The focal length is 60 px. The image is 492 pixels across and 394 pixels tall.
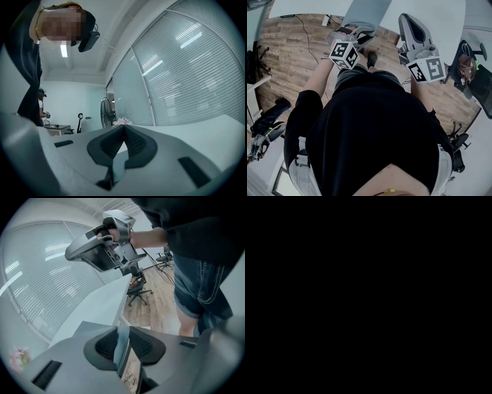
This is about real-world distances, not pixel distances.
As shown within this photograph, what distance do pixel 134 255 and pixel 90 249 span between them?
10.7 centimetres

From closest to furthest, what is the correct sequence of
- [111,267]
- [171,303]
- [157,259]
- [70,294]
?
[111,267] < [70,294] < [171,303] < [157,259]

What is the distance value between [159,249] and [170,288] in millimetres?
2451

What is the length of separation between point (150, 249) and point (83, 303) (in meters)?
3.433

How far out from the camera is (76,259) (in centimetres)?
10.5

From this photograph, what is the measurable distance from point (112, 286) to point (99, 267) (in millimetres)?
320

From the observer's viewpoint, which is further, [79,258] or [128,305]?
[128,305]

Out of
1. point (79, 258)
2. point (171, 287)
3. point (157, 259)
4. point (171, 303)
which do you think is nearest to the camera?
point (79, 258)

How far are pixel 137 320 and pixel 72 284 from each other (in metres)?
1.139

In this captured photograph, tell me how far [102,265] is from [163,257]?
267.4 centimetres

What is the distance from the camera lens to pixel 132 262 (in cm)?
14.2

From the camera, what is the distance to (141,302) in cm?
130.4

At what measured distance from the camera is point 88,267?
0.804 meters

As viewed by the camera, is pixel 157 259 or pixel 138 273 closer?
pixel 138 273

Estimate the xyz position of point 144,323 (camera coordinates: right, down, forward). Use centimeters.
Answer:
(36.9, 47.2, 91.6)

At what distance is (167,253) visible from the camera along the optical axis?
1.540 m

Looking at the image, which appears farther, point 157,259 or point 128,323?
point 157,259

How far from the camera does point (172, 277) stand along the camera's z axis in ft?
4.727

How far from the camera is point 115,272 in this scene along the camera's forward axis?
1457mm

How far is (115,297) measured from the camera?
0.298 m

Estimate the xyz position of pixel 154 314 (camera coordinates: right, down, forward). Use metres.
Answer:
(0.567, 0.332, 0.950)

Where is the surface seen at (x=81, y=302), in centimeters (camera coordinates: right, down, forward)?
(-48.6, 7.1, 61.8)

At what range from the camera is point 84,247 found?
8.7cm
